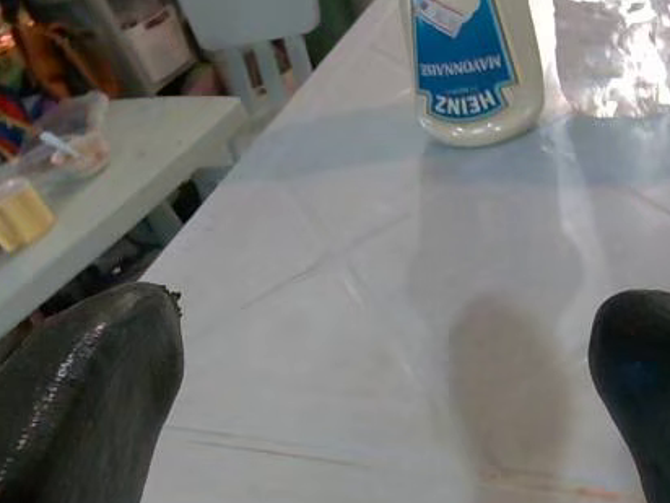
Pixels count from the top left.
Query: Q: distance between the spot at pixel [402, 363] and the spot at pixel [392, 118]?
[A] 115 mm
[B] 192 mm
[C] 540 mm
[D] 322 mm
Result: [B]
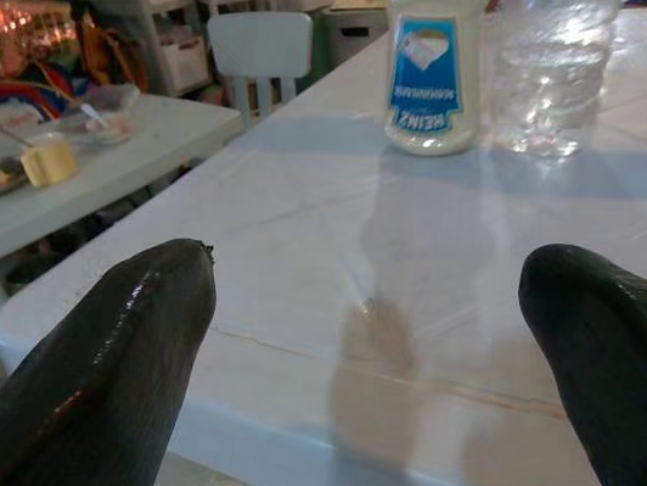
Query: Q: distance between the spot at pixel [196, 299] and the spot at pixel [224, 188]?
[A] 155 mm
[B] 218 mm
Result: [B]
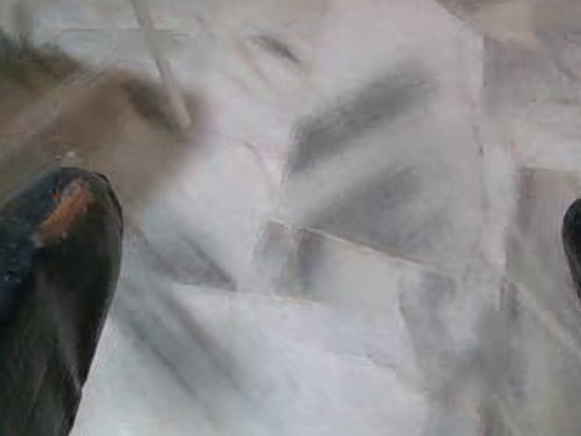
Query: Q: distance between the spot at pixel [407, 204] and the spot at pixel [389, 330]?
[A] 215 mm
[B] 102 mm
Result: [A]
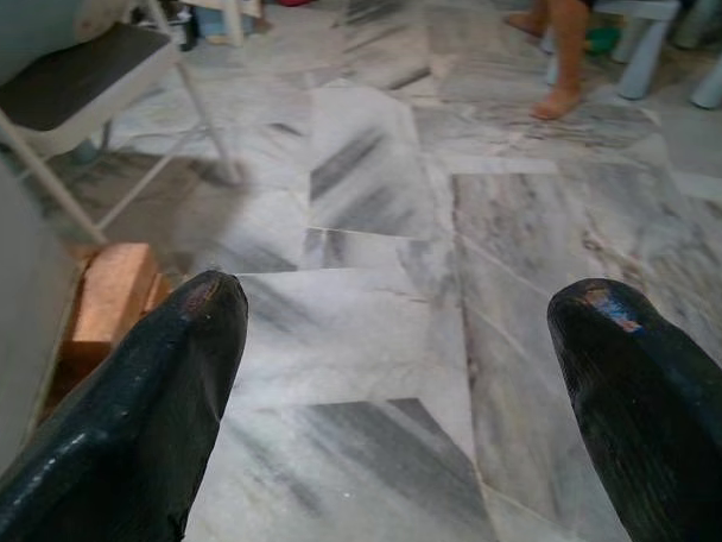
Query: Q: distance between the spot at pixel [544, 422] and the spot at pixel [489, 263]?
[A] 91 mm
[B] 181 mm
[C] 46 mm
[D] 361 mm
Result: [D]
